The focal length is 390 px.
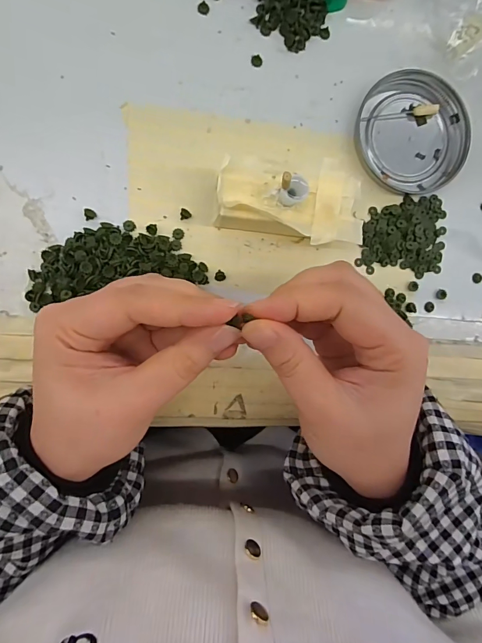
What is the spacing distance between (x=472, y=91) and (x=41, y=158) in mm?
286

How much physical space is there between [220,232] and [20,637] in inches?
9.08

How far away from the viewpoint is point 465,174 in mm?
273

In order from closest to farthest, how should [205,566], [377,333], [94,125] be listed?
[377,333] → [205,566] → [94,125]

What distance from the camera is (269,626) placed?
0.189 metres

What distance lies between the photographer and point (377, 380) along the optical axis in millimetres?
178

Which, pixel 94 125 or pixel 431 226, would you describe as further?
pixel 431 226

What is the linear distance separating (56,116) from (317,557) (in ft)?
1.011

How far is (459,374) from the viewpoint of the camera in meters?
0.277

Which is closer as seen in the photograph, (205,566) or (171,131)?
(205,566)

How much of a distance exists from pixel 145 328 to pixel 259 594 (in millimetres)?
150

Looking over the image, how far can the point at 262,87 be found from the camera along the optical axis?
254 millimetres

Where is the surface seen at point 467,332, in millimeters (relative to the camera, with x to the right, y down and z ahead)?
(163, 8, 282)

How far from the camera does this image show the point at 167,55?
24.6 cm

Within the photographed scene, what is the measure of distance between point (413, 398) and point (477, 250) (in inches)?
6.13

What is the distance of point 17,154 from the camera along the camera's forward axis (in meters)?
0.235

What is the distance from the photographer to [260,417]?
0.260 metres

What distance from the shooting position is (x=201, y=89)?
249mm

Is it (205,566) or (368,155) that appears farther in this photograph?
(368,155)

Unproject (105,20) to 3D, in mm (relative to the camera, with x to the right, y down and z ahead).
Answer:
(-83, -185, 240)

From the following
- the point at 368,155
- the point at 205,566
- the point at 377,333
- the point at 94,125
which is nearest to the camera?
the point at 377,333

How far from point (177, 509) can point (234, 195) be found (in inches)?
7.80

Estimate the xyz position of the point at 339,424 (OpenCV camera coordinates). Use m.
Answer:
(0.045, 0.048, 0.181)
